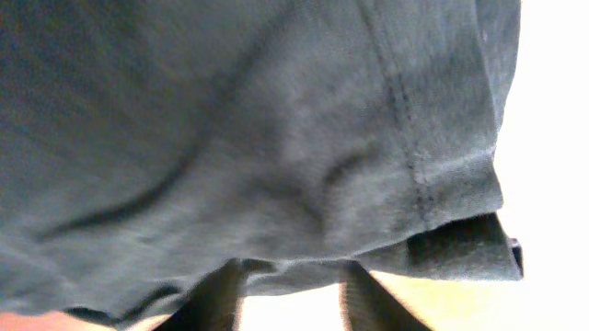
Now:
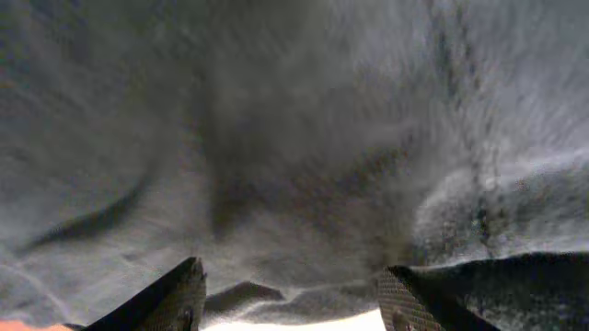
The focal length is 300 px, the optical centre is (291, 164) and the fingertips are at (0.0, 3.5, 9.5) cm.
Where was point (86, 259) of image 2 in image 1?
[106, 242]
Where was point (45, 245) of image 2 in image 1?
[68, 231]
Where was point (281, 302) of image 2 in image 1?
[274, 274]
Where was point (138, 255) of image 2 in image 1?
[155, 238]
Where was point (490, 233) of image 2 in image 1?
[425, 212]
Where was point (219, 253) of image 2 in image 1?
[228, 233]
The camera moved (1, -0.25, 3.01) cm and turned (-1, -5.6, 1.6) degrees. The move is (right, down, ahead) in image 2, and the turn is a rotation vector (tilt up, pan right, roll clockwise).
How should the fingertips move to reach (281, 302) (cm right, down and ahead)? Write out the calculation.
Match in image 1: (274, 274)
Lens distortion: small
Corrected for the turn = (274, 274) rotated by (1, 5.6, -1.6) degrees = (306, 268)
Shift in y = 268 - 302 = -34 px
Pixels from centre = 268 - 164 = 104 px
Depth = (focal length * move down - pixels from centre * move ahead) / shift = (300 * (-0.25) - 104 * 3.01) / (-34) = (-75 - 313.04) / (-34) = -388.04 / (-34) = 11.4 cm
Right of the camera = (x - centre x) * depth / focal length = (281 - 291) * 11.4 / 300 = -0.4 cm
Down from the camera = (y - centre y) * depth / focal length = (302 - 164) * 11.4 / 300 = 5.2 cm
Offset = (right, down, depth) - fingertips = (-0.4, 5.2, 11.4) - (0.0, 3.5, 9.5) = (-0.4, 1.7, 1.9) cm
Between the fingers? no
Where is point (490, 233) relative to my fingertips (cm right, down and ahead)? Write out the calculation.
Match in image 1: (425, 212)
Lens distortion: small
Corrected for the turn = (425, 212) rotated by (1, 5.6, -1.6) degrees = (463, 205)
Shift in y = 205 - 233 = -28 px
Pixels from centre = 205 - 164 = 41 px
Depth = (focal length * move down - pixels from centre * move ahead) / shift = (300 * (-0.25) - 41 * 3.01) / (-28) = (-75 - 123.41) / (-28) = -198.41 / (-28) = 7.1 cm
Right of the camera = (x - centre x) * depth / focal length = (490 - 291) * 7.1 / 300 = 4.7 cm
Down from the camera = (y - centre y) * depth / focal length = (233 - 164) * 7.1 / 300 = 1.6 cm
Offset = (right, down, depth) - fingertips = (4.7, 1.6, 7.1) - (0.0, 3.5, 9.5) = (4.7, -1.9, -2.4) cm
Between the fingers? no
